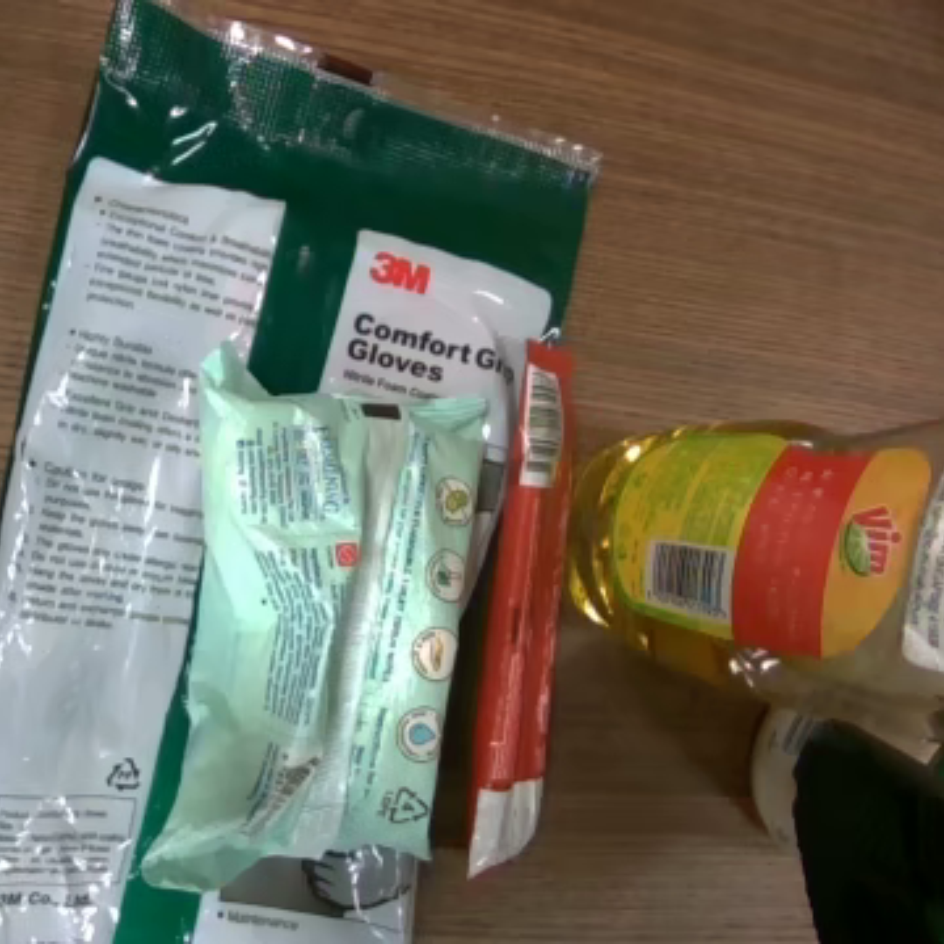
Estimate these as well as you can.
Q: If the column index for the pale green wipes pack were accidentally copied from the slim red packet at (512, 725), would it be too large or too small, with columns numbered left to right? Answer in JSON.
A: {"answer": "too large"}
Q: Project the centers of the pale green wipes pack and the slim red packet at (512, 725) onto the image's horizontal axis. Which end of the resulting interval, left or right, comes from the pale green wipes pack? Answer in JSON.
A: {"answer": "left"}
